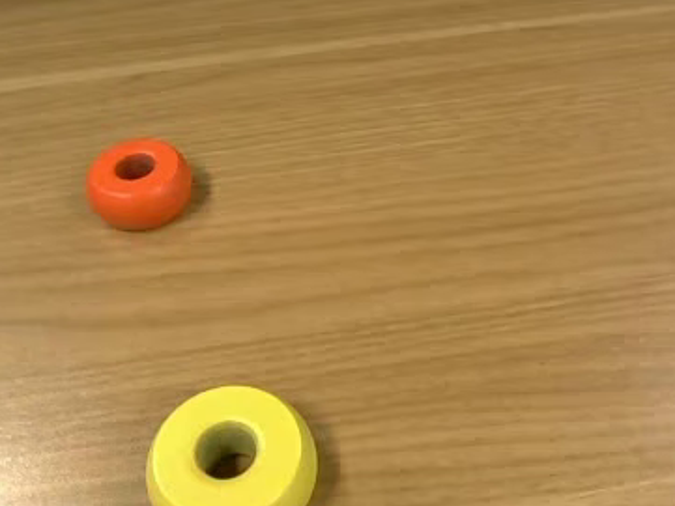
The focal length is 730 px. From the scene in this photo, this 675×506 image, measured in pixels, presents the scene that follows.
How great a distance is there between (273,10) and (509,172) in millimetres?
193

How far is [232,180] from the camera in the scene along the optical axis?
0.322 metres

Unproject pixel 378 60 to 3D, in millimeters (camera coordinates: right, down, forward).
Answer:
(22, -103, 388)

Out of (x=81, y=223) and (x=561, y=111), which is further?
(x=561, y=111)

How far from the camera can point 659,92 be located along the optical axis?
360mm

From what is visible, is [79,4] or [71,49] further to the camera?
[79,4]

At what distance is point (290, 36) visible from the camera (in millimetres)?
409

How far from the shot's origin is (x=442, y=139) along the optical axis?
1.109 ft

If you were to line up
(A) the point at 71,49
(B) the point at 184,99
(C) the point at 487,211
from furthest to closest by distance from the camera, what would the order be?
(A) the point at 71,49, (B) the point at 184,99, (C) the point at 487,211

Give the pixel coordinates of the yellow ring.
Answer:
(189,501)

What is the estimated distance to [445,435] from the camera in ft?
0.757

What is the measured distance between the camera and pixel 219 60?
393mm

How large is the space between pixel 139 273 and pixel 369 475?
12.3cm

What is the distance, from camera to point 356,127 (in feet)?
1.135

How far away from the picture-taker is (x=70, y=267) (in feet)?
0.943

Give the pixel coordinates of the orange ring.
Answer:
(169,202)

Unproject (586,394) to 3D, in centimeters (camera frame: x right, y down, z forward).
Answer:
(8.2, 4.7, 23.9)

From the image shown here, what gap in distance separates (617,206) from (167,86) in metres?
0.229

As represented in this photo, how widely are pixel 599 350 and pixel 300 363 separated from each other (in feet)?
0.340
